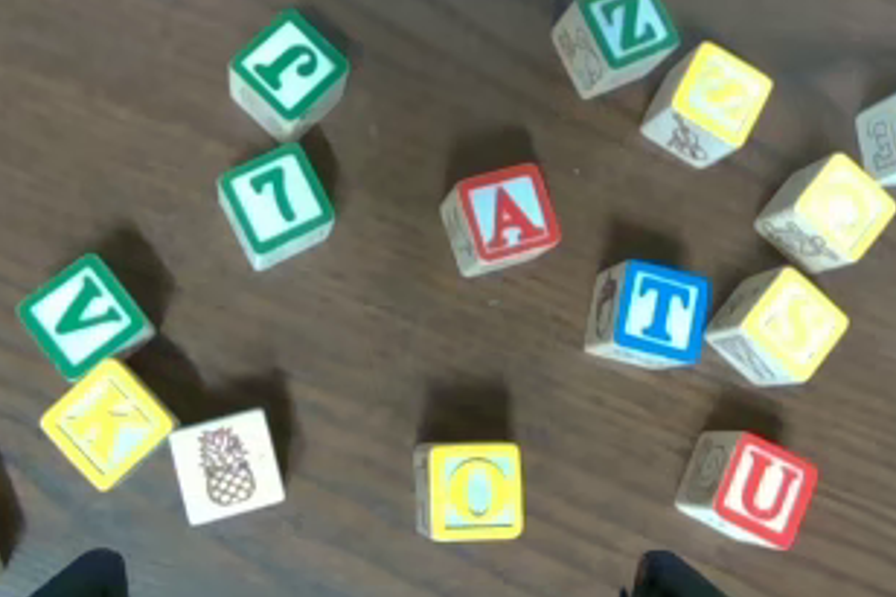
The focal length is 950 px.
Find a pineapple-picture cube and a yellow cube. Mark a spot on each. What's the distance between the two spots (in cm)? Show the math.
Pineapple-picture cube: pixel (225, 455), depth ≈ 29.4 cm
Yellow cube: pixel (824, 216), depth ≈ 33.3 cm
Gap in the image plane ≈ 21.9 cm
Depth gap = 33.3 − 29.4 = 3.9 cm
Distance = √(gap in the image plane² + depth gap²) = √(21.9² + 3.9²) = 22.2 cm
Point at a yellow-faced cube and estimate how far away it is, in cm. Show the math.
Location: (109, 426)
Edge pixels: (73, 386), (141, 462)
Size in the image = √((141 − 73)² + (462 − 386)²) = 102 px
Real size ≈ 3.1 cm
Distance = focal length × real size / size in the image = 950 × 3.1 / 102 = 28.9 cm
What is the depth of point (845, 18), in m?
0.381
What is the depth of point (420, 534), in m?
0.327
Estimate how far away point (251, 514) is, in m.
0.322
